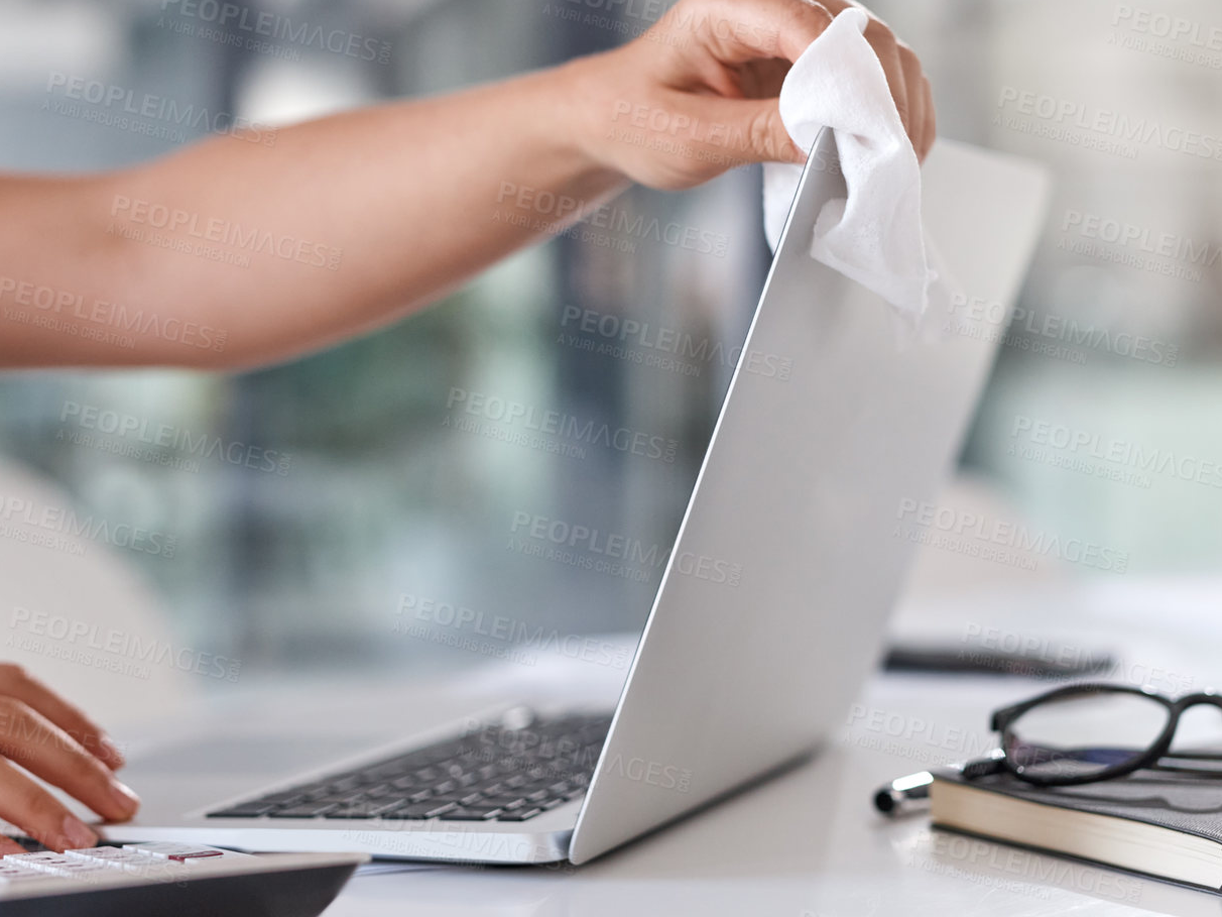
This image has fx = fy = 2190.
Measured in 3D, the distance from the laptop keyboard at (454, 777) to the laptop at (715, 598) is 13cm.
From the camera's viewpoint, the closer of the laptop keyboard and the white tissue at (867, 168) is the white tissue.
